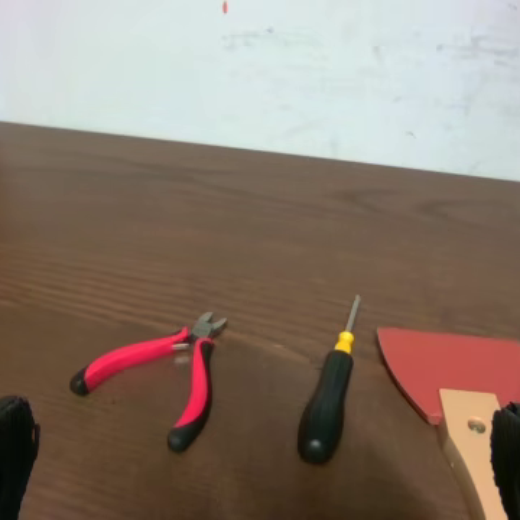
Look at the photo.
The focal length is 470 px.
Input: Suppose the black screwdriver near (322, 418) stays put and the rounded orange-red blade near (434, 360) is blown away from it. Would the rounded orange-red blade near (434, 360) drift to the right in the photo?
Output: yes
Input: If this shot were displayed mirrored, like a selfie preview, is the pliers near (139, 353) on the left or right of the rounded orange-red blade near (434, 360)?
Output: right
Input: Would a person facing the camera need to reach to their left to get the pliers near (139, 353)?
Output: no
